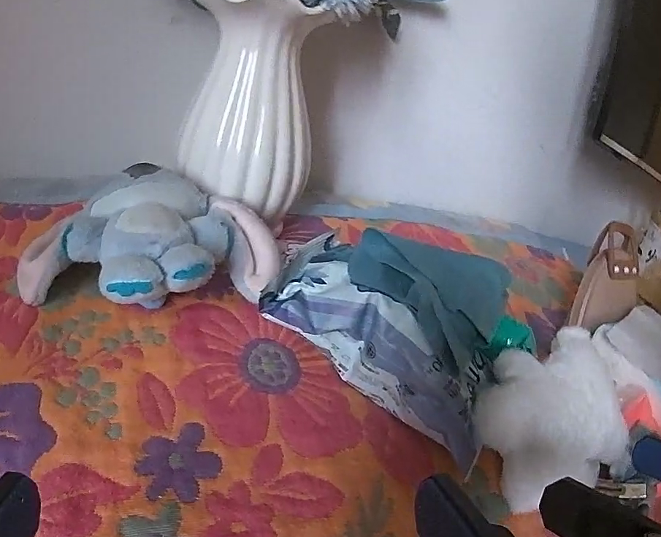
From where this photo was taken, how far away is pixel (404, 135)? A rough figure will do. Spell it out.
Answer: Forty-five centimetres.
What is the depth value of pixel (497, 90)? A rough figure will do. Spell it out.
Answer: Forty-five centimetres.
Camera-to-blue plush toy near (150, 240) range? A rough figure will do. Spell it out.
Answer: Twenty centimetres.
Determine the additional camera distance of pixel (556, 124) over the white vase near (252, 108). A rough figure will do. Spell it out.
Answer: Twenty-four centimetres.
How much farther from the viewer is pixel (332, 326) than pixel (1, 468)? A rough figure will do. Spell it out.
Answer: Eight centimetres.
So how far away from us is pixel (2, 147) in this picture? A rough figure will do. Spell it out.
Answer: Thirty-one centimetres.
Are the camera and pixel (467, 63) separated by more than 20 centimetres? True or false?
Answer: True.
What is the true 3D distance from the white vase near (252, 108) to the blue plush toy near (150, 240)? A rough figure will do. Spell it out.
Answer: Eleven centimetres.
